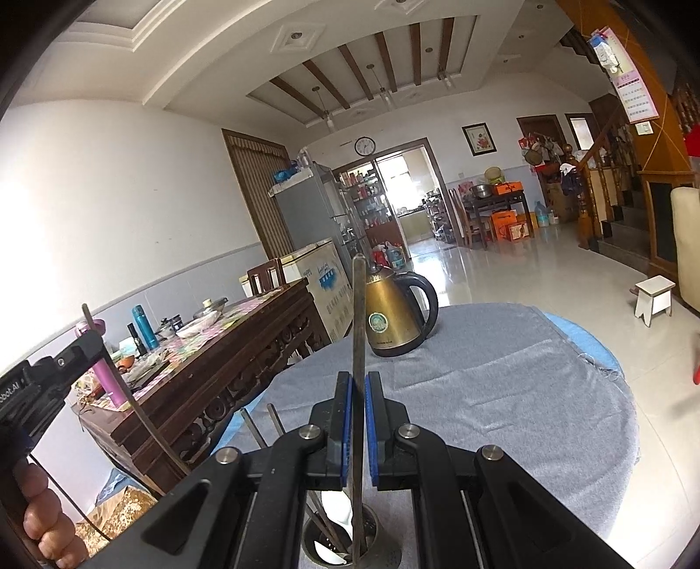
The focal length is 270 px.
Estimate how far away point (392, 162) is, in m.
4.279
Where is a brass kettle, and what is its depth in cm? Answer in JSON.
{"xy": [390, 314], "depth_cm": 64.0}
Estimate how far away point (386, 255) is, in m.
4.351
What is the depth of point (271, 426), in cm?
54.2
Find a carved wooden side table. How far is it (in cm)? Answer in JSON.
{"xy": [211, 371], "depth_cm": 59.5}
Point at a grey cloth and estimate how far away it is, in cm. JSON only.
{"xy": [502, 393], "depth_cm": 39.7}
